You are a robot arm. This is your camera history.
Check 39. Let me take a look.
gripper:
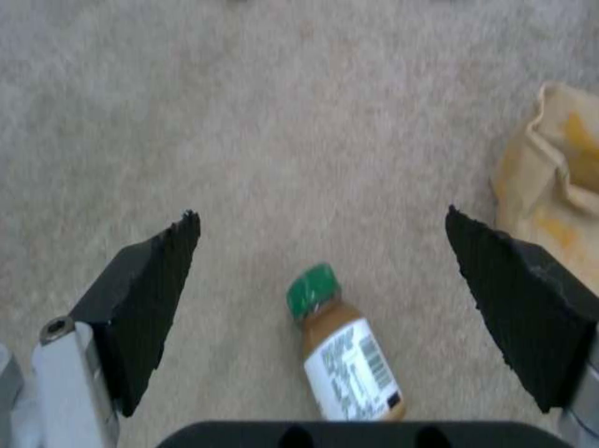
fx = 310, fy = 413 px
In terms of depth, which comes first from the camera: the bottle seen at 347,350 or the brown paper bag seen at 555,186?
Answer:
The bottle.
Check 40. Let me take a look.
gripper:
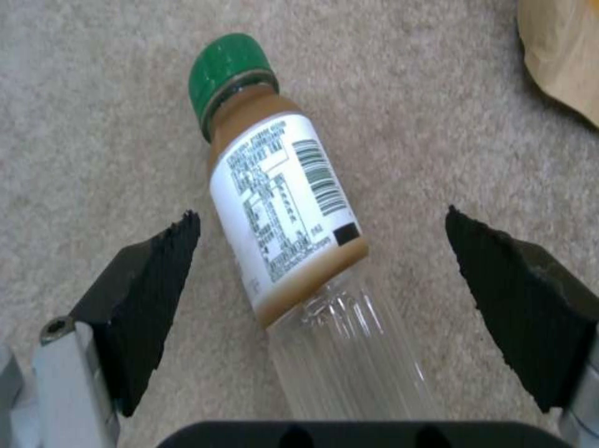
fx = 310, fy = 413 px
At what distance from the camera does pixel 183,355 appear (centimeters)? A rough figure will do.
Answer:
15cm.
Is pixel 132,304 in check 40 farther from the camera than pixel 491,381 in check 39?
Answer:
No.
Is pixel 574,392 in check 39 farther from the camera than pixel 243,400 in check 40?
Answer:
No.
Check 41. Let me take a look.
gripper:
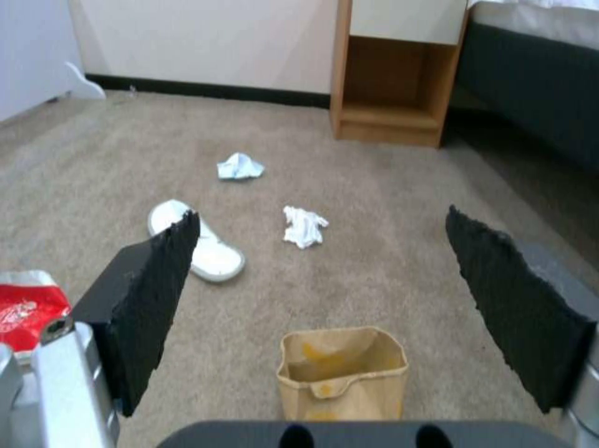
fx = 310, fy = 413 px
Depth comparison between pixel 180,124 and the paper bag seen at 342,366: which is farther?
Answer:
Pixel 180,124.
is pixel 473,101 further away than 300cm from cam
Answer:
No.
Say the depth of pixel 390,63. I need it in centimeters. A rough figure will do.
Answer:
131cm.
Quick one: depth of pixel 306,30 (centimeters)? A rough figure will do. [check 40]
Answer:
19cm.
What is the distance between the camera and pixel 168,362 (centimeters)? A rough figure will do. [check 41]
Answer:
47cm.
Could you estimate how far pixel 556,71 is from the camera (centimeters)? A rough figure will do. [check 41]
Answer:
68cm.
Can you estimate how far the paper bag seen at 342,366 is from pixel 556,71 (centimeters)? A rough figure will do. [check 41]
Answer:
70cm.
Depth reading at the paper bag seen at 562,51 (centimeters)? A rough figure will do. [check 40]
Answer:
17cm.
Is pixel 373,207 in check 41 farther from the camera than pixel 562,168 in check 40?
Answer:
Yes.
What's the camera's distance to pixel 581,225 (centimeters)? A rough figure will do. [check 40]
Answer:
17cm.
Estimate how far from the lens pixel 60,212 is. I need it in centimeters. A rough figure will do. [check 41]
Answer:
71cm.
